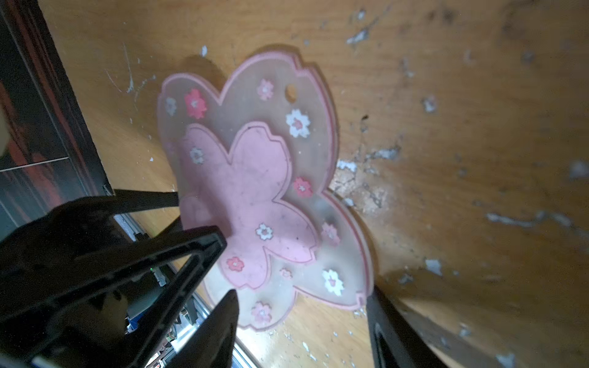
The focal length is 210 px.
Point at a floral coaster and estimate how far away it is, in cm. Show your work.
Location: (250, 139)
Edge pixels: (234, 72), (292, 306)
Span in the image = sqrt((292 - 234)^2 + (306 - 72)^2) = 241 px
True span: about 13.2 cm
Distance from the camera = focal length * true span / span in the image = 210 * 13.2 / 241 = 11.5 cm
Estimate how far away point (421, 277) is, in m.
0.077
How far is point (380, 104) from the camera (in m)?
0.066
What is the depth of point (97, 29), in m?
0.197
